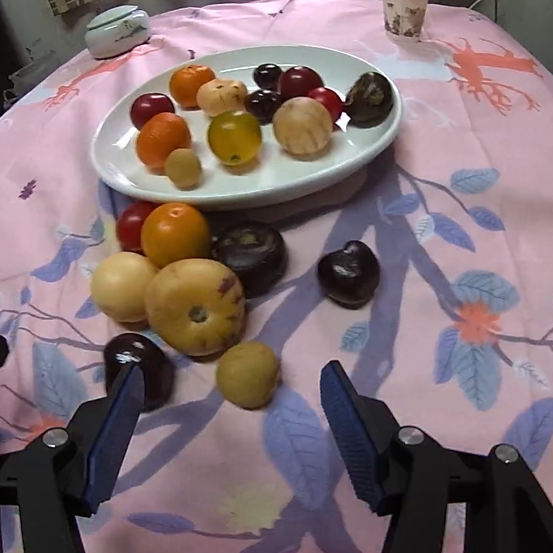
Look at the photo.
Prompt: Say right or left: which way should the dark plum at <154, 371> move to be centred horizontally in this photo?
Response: Right.

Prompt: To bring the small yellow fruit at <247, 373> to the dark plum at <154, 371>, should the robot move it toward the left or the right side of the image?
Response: Left.

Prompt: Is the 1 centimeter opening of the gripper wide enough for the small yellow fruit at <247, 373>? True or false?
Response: False.

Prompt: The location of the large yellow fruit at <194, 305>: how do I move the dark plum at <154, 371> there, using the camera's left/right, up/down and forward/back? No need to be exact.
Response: 2 centimeters to the right / 3 centimeters up / 0 centimeters forward.

